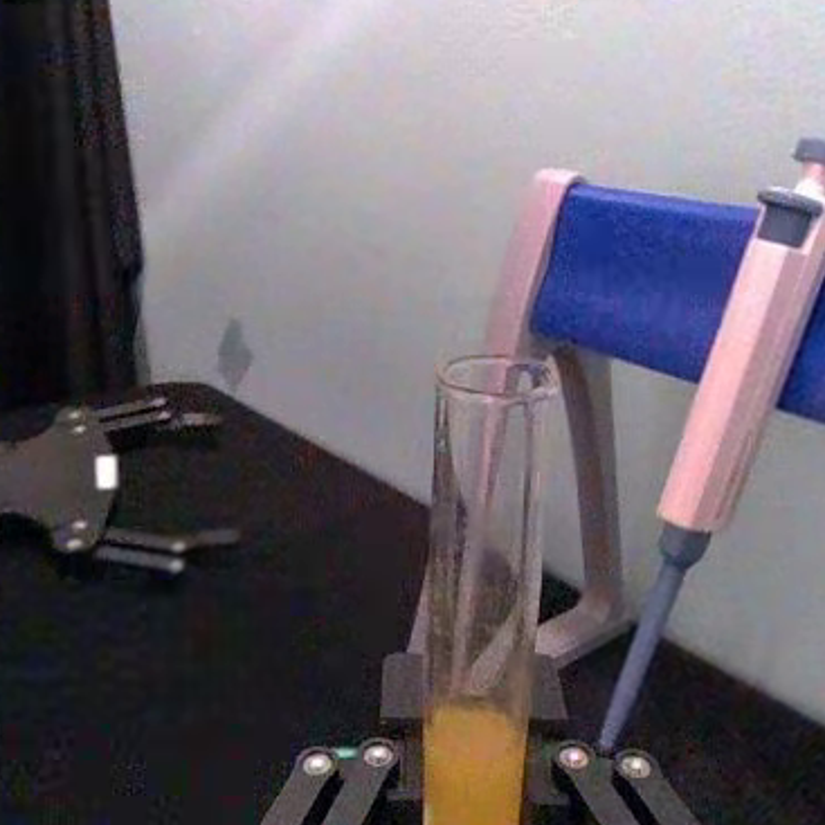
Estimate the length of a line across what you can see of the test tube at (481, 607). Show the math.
Actual span ≈ 1.5 cm
Edges: (431, 605), (536, 611)
Span in pixels = √((536 − 431)² + (611 − 605)²) = 105 px
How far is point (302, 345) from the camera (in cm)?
78.9
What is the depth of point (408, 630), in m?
0.528
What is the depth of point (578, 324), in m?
0.379
